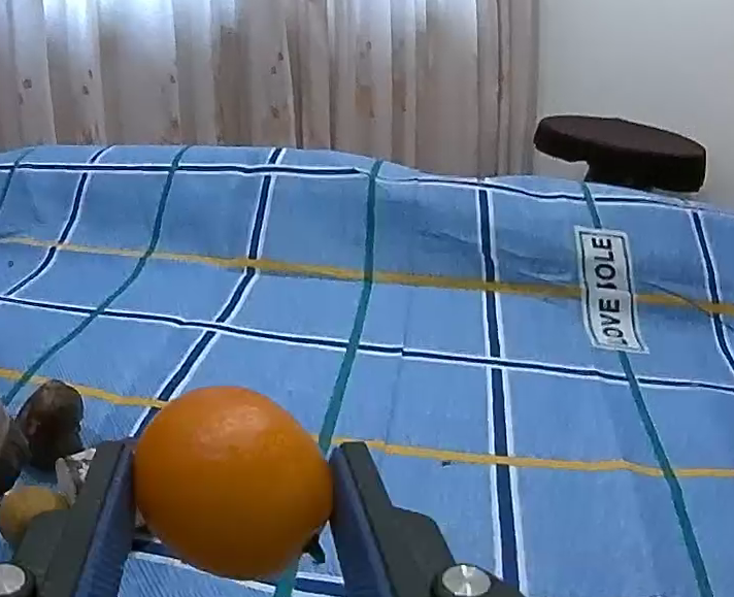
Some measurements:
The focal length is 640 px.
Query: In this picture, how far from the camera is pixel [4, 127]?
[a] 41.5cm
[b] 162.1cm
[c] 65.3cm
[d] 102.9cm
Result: [d]
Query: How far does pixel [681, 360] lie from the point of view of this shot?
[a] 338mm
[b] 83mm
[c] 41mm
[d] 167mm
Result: [a]
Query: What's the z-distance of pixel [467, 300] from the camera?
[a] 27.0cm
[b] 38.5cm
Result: [b]
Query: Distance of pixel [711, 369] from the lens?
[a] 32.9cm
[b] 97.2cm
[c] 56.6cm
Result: [a]
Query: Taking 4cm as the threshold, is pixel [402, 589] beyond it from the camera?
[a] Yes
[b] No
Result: [a]
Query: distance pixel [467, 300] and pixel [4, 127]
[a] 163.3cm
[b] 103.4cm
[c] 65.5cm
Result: [b]
